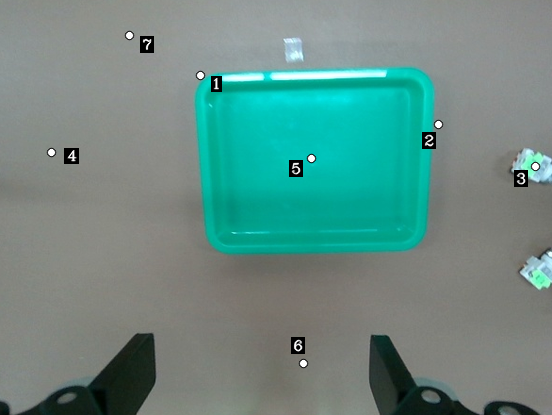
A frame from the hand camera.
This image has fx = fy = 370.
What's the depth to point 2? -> around 20.9 in
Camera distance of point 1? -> around 21.0 in
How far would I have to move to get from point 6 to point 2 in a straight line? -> around 18.2 in
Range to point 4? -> around 22.6 in
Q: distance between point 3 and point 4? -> around 29.0 in
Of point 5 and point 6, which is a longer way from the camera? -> point 6
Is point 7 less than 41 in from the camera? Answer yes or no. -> yes
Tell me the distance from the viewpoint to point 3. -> around 20.8 in
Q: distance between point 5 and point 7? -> around 12.5 in
